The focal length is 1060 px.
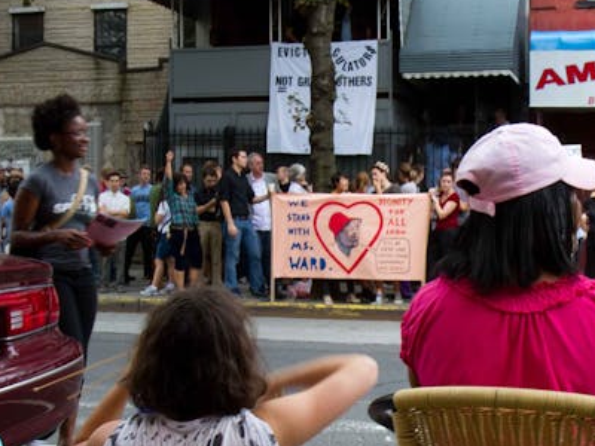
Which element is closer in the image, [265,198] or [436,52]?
[265,198]

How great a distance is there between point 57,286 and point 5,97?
59.3ft

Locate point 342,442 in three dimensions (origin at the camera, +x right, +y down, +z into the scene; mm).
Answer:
(269, 1303, 6251)

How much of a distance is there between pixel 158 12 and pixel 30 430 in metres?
20.3

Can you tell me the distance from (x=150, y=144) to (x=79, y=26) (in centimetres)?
608

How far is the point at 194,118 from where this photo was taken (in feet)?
65.6

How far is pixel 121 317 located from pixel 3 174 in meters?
5.30

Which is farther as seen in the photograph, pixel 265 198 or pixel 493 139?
pixel 265 198

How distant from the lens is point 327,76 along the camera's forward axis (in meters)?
14.7

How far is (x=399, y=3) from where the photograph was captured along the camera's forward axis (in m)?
19.1

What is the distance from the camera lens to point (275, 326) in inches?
483

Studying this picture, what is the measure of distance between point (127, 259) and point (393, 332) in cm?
560

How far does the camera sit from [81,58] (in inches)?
897

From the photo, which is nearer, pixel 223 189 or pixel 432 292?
pixel 432 292

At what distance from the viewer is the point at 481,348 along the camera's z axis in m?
2.37

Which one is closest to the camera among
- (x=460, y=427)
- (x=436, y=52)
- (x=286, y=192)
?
(x=460, y=427)

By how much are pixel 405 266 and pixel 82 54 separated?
12.0 metres

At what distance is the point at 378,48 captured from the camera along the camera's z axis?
1858 cm

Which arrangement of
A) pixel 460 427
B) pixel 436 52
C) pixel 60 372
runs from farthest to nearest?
pixel 436 52
pixel 60 372
pixel 460 427

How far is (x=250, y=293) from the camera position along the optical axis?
14.8 meters

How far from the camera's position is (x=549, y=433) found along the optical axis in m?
2.10

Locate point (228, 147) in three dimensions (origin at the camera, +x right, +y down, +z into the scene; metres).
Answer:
(-1.25, -1.36, 19.46)

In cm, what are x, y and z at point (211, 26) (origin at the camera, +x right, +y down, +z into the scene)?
(-167, -387, 2111)
